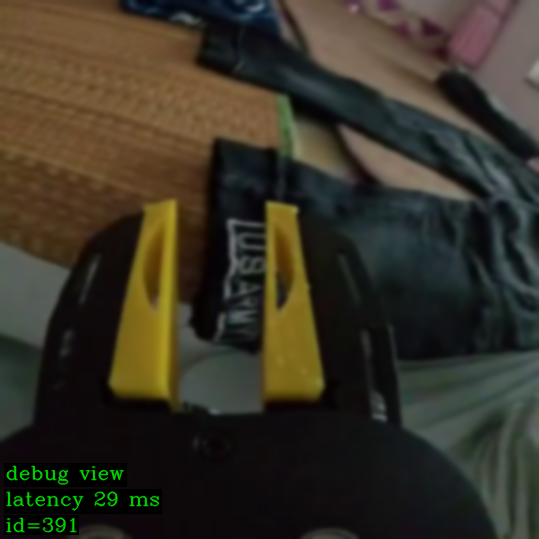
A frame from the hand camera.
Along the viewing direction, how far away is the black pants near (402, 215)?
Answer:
Roughly 35.5 cm.
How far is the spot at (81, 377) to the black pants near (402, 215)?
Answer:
Around 36.2 cm, point to point.
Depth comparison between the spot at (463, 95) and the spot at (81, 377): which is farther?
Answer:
The spot at (463, 95), it's more distant.
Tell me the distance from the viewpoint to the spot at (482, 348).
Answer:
Roughly 40.5 cm from the viewpoint.
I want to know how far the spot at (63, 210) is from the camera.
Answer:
Around 21.0 cm.
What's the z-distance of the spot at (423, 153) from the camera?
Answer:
The spot at (423, 153) sits about 54.8 cm away.
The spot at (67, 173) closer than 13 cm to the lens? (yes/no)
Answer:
No
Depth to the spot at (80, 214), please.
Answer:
The spot at (80, 214) sits about 21.4 cm away.
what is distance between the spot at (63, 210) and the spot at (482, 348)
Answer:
It's about 52.8 cm.
